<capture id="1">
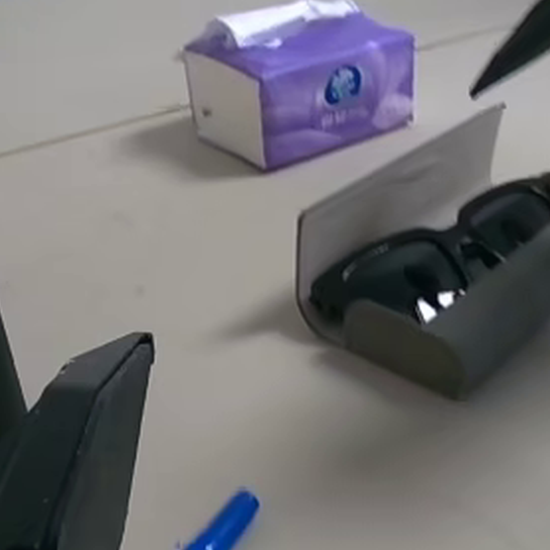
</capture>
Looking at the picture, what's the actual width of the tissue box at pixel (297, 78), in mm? Approximately 100 millimetres
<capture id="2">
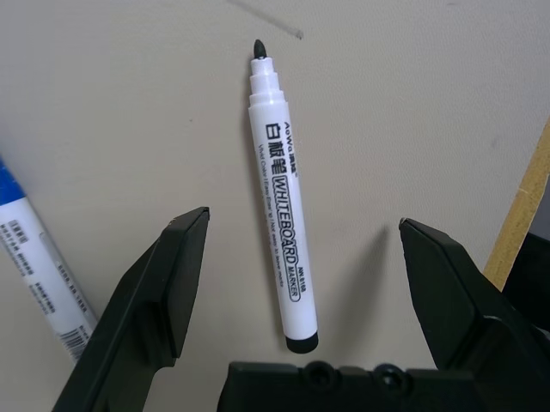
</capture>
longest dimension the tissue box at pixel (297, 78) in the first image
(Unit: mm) Approximately 151 millimetres
